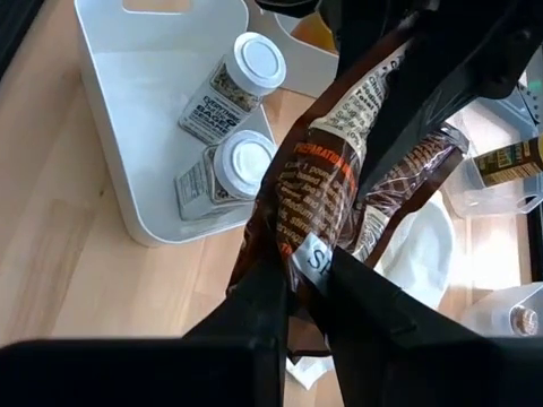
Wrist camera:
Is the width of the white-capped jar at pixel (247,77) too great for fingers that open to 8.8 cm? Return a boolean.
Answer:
false
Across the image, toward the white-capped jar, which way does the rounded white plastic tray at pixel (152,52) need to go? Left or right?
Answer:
right
